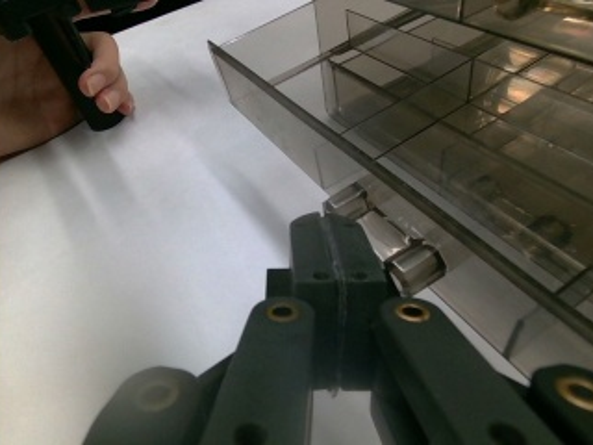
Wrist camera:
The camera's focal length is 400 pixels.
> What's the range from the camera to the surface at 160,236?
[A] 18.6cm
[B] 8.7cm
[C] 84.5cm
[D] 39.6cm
A
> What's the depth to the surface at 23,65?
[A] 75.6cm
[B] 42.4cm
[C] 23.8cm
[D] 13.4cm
C
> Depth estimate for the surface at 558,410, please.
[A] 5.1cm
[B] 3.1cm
A
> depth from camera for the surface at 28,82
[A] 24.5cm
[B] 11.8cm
A
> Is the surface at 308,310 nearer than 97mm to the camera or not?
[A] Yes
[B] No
A
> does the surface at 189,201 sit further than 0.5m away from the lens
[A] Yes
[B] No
B
